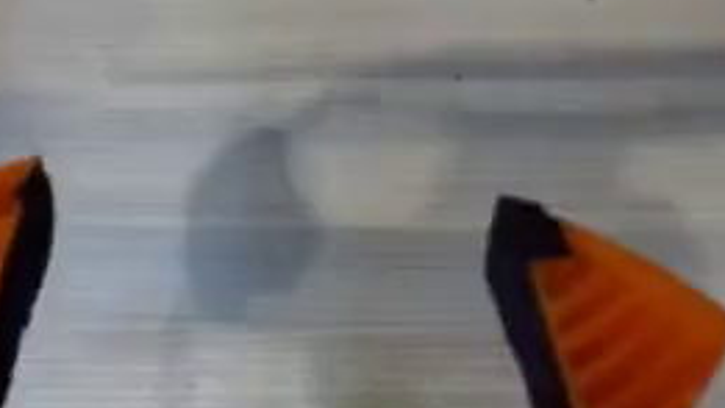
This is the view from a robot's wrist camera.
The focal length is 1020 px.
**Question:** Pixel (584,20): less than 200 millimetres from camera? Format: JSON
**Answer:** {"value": false}

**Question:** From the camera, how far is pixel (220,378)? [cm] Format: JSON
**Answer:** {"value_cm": 39.5}

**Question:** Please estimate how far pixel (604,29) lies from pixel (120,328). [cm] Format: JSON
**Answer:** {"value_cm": 21.6}

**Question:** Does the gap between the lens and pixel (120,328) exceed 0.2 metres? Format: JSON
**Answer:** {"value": true}

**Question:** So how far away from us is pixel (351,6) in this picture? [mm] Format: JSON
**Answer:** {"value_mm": 383}

